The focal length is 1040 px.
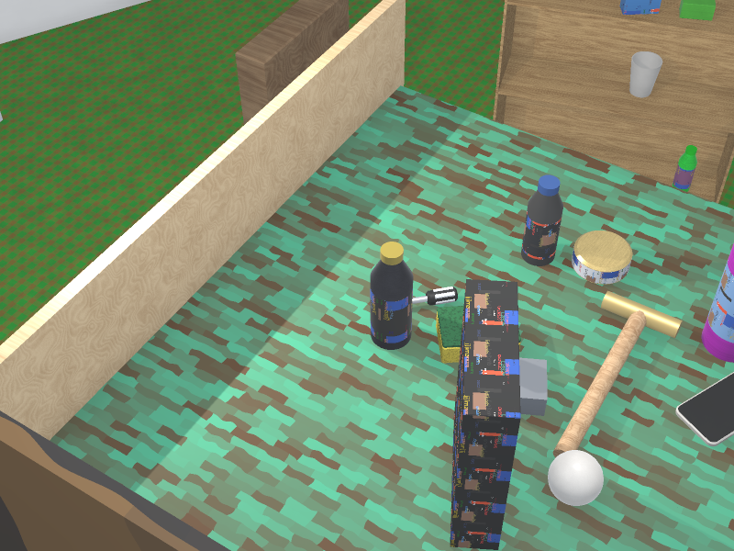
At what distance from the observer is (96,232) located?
9.552 feet

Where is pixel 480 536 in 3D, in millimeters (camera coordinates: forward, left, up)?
(1219, -133, -306)

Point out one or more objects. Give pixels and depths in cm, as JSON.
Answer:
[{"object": "can", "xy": [602, 257], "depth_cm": 151.6}, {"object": "ball", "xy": [575, 477], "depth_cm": 123.5}]

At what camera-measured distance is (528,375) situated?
1.371 metres

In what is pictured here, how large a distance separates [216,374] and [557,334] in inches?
18.84

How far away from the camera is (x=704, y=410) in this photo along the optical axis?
1.364m

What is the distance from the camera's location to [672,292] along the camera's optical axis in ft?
4.972

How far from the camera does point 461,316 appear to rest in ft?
4.710

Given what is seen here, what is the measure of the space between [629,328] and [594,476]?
0.900 feet

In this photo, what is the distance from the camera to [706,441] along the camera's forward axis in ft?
4.373

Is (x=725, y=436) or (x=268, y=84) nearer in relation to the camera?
(x=725, y=436)

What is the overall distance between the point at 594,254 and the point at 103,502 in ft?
3.079

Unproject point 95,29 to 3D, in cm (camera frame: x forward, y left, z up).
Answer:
(358.6, 93.4, 84.6)

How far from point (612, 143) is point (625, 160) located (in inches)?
2.50

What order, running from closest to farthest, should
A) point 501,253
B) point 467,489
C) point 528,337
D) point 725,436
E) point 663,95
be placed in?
point 467,489 < point 725,436 < point 528,337 < point 501,253 < point 663,95

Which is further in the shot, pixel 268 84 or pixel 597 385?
pixel 268 84

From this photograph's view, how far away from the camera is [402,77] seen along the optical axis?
185.1cm

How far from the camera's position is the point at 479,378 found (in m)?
1.073
